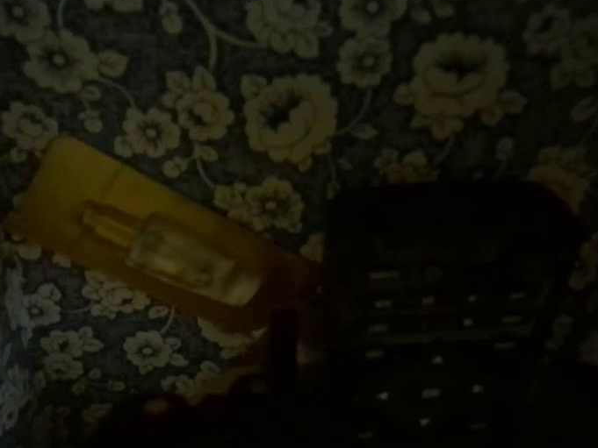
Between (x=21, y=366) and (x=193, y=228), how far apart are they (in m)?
0.061

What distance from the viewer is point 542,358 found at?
162mm

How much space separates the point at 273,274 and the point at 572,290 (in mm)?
79

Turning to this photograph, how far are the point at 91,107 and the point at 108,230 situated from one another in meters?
0.030

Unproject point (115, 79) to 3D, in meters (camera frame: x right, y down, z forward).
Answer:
(-0.037, -0.029, 0.133)

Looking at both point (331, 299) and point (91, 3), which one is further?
point (331, 299)

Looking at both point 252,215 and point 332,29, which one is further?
point 252,215

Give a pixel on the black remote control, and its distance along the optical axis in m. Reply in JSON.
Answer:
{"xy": [435, 331], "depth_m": 0.154}

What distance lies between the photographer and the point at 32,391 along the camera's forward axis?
0.175 metres

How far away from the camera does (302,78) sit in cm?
13.5

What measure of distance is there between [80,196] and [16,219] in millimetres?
17

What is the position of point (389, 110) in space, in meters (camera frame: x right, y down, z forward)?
(0.019, -0.024, 0.140)

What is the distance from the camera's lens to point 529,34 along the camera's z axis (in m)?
0.132

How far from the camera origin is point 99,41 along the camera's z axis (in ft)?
0.423

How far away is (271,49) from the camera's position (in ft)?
0.431

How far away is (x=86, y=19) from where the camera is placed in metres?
0.126

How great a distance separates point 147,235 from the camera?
152 mm
